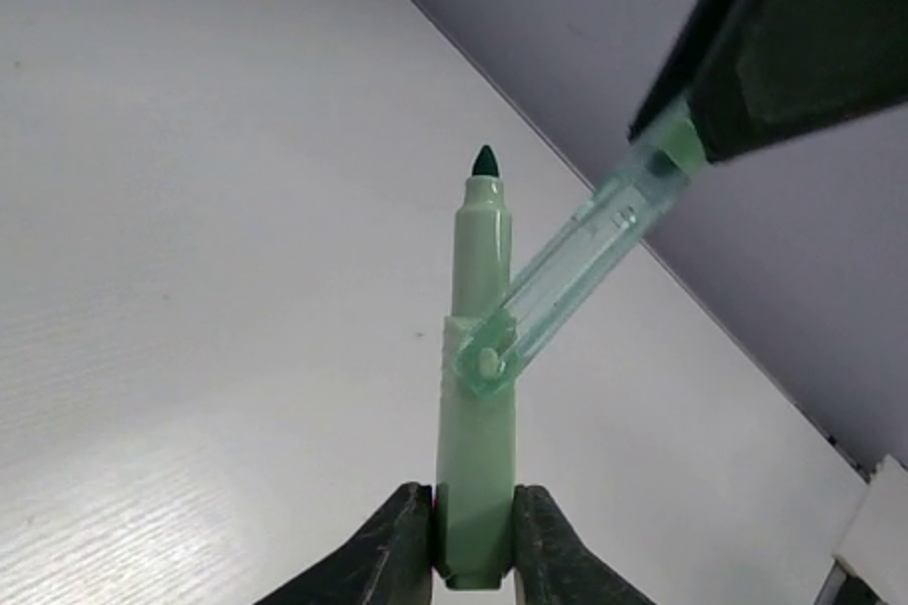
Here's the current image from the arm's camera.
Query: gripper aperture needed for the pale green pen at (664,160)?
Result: Around 0.4 inches.
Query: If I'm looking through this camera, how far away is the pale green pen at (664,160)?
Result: Around 5.6 inches.
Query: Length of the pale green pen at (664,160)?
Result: Around 2.5 inches.
